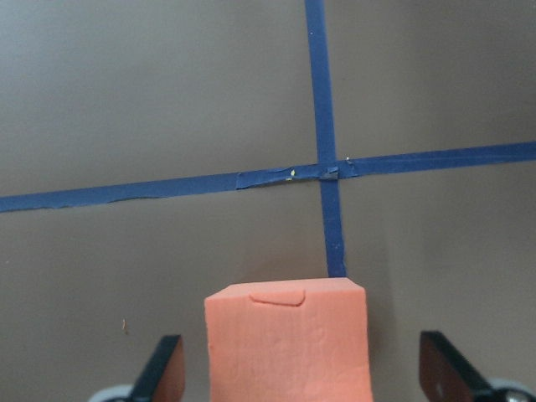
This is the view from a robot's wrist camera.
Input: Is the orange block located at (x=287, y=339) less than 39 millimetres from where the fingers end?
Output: Yes.
